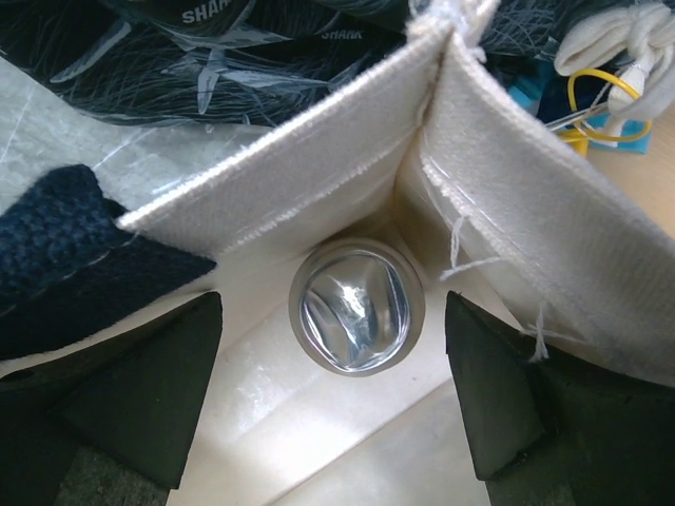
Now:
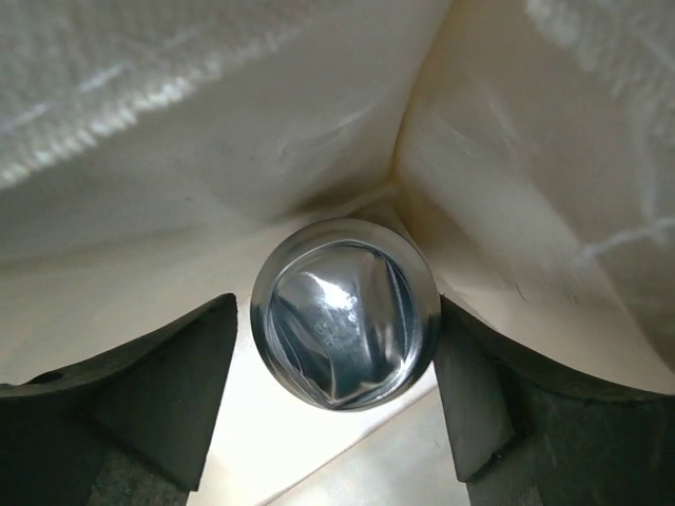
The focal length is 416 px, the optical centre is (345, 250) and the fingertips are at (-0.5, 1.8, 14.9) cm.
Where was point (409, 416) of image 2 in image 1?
[412, 415]
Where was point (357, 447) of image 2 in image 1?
[367, 442]
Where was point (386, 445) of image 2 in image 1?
[391, 439]
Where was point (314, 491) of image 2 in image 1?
[332, 479]
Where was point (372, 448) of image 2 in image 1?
[380, 442]
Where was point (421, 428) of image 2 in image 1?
[422, 424]
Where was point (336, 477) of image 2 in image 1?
[350, 466]
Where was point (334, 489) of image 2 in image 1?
[349, 476]
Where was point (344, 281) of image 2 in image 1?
[355, 278]
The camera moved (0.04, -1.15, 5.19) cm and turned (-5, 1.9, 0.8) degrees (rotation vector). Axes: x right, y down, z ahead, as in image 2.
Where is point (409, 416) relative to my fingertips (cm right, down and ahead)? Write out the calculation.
Same point in image 1: (412, 415)
Lens distortion: small
Without the rotation = (412, 415) rotated by (5, -1.9, -0.8) degrees = (398, 373)
Shift in y = 373 - 416 = -43 px
Pixels from centre = 373 - 250 = 123 px
Depth = (focal length · move down - pixels from centre · move ahead) / shift = (416 · (-1.15) - 123 · 5.19) / (-43) = (-478.4 - 638.37) / (-43) = -1116.77 / (-43) = 26.0 cm
Right of the camera = (x - centre x) · depth / focal length = (409 - 345) · 26.0 / 416 = 4.0 cm
Down from the camera = (y - centre y) · depth / focal length = (416 - 250) · 26.0 / 416 = 10.4 cm
Offset = (right, down, depth) - fingertips = (4.0, 10.4, 26.0) - (-0.5, 1.8, 14.9) = (4.5, 8.6, 11.1) cm
If I closed now, would that point be between the fingertips? no
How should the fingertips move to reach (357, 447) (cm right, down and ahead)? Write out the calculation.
Same point in image 1: (367, 442)
Lens distortion: small
Without the rotation = (367, 442) rotated by (5, -1.9, -0.8) degrees = (355, 399)
Shift in y = 399 - 447 = -48 px
Pixels from centre = 399 - 250 = 149 px
Depth = (focal length · move down - pixels from centre · move ahead) / shift = (416 · (-1.15) - 149 · 5.19) / (-48) = (-478.4 - 773.31) / (-48) = -1251.71 / (-48) = 26.1 cm
Right of the camera = (x - centre x) · depth / focal length = (357 - 345) · 26.1 / 416 = 0.8 cm
Down from the camera = (y - centre y) · depth / focal length = (447 - 250) · 26.1 / 416 = 12.4 cm
Offset = (right, down, depth) - fingertips = (0.8, 12.4, 26.1) - (-0.5, 1.8, 14.9) = (1.3, 10.6, 11.2) cm
If I closed now, would that point be between the fingertips? no
